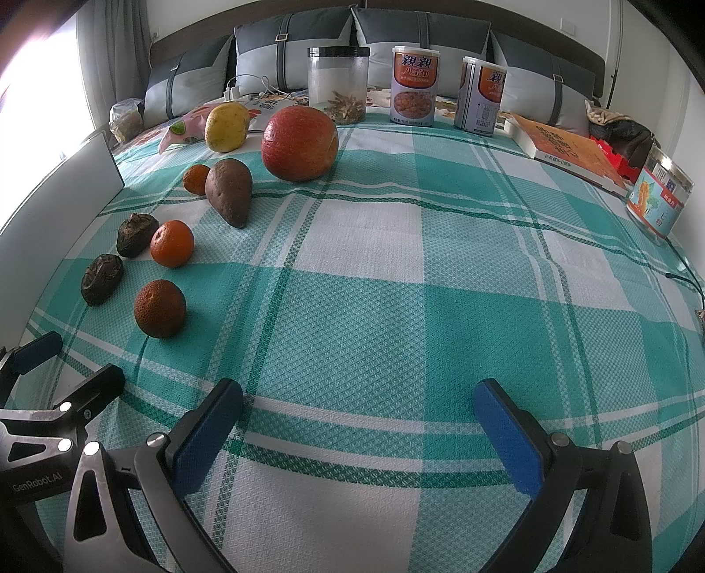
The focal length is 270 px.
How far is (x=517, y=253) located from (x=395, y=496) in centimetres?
16.0

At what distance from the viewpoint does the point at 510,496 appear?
0.253ft

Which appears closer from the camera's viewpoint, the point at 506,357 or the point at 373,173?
the point at 506,357

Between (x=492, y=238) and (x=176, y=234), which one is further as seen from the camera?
(x=492, y=238)

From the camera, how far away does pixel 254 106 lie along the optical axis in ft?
1.040

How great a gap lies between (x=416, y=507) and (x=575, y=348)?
0.119 meters

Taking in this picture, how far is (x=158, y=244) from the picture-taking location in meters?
0.138

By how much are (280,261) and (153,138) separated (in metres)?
1.129

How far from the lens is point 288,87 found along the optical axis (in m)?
0.840

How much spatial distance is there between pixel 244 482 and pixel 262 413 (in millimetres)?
32

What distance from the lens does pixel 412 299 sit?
0.446 ft

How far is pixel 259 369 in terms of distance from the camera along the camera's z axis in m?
0.114

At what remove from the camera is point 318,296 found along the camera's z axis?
138 millimetres

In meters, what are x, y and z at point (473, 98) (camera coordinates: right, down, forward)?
(0.161, -0.279, 0.266)

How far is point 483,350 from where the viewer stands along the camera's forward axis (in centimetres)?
11.8

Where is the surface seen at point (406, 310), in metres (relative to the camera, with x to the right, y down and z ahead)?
(0.024, 0.004, 0.132)

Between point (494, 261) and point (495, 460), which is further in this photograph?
point (494, 261)
